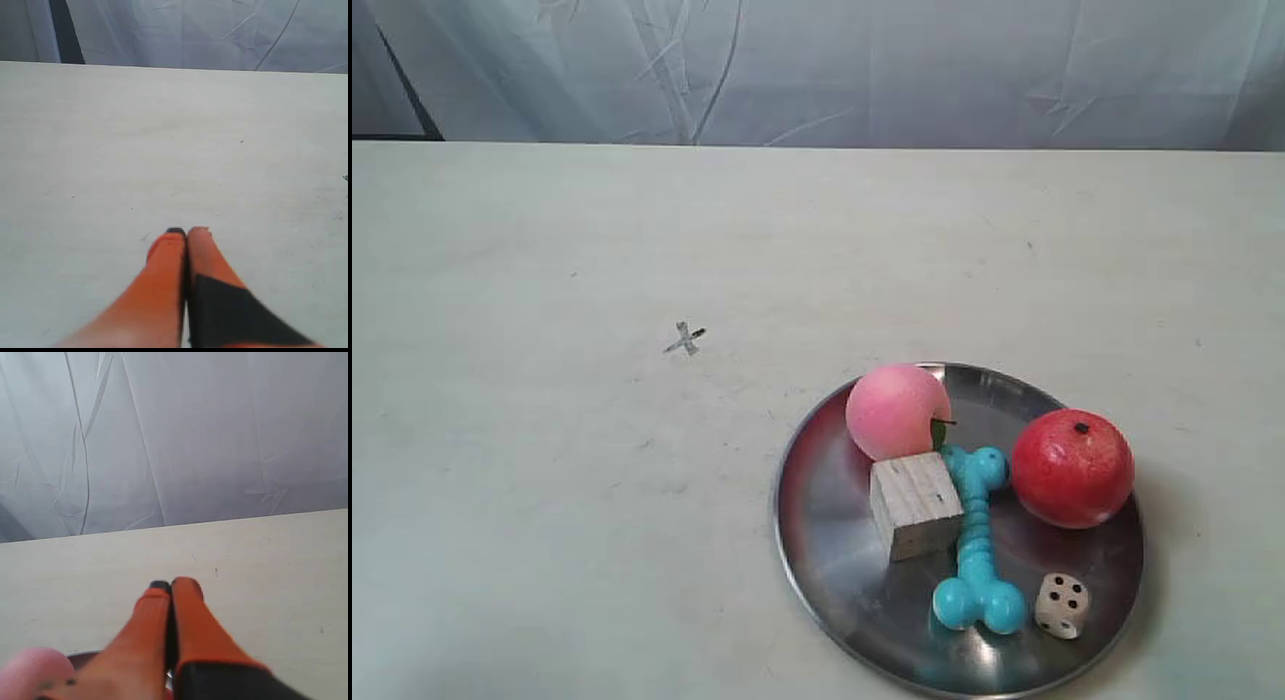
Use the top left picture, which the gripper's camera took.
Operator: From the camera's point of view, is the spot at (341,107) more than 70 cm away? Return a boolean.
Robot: false
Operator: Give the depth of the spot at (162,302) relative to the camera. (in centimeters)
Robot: That's 7.5 cm.
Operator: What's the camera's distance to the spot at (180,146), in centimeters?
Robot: Depth: 46.6 cm.
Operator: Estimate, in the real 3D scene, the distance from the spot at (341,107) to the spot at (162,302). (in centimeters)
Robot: Somewhere around 56.5 cm.
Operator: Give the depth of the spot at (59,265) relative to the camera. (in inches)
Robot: 12.7 in from the camera.
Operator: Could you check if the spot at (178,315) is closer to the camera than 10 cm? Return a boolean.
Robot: true
